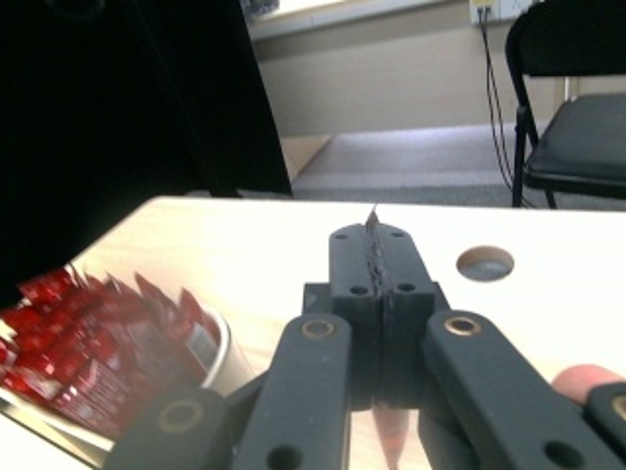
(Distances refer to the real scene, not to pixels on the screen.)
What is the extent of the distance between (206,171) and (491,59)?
1163mm

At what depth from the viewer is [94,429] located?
18.8 cm

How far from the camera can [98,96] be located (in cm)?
155.9

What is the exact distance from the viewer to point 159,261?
21.98 inches

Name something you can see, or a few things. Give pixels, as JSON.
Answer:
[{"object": "packet", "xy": [370, 216]}]

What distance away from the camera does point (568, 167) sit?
85.6cm

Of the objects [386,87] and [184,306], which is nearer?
[184,306]

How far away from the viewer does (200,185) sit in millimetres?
1965

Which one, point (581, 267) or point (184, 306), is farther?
point (581, 267)

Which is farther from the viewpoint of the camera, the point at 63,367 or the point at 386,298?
the point at 63,367

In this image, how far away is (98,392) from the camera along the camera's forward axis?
0.19 metres

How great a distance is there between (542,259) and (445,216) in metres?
0.12

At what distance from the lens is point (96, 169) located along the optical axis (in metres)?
1.56

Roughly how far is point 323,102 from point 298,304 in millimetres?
1471

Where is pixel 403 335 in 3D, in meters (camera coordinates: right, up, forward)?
(0.018, -0.019, 0.081)

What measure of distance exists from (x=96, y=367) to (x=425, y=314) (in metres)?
0.17

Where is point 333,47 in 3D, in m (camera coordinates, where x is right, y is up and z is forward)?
(0.078, 0.701, 1.588)

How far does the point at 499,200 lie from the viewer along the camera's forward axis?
5.032ft
